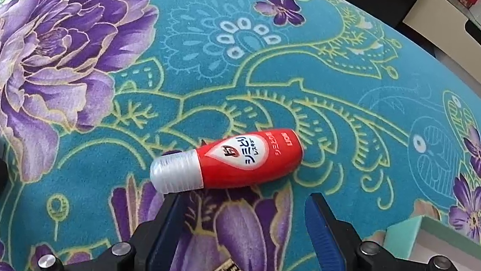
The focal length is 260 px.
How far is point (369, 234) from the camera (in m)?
0.13
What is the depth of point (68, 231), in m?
0.10
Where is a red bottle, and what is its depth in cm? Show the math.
Location: (259, 157)
Opposite edges: (151, 181), (301, 147)
Apparent span = sqrt((301 - 151)**2 + (181 - 147)**2) = 154 px
Physical span ~ 7.5 cm
Depth = focal length * physical span / apparent span = 260 * 7.5 / 154 = 12.7 cm
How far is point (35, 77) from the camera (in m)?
0.13
